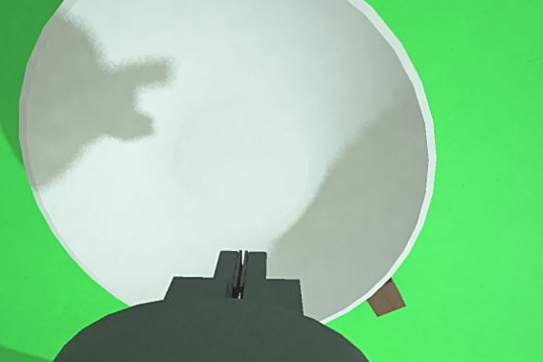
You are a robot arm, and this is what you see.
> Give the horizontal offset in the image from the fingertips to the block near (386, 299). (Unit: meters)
Best guess: 0.088m right.
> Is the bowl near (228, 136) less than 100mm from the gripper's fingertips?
Yes.
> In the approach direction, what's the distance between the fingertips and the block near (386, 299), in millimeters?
Around 54mm to go.
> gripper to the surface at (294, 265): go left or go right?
Going by the photo, right.
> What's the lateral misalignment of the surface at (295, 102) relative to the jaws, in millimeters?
I'd say 24mm right.
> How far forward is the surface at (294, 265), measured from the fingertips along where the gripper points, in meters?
About 0.054m.
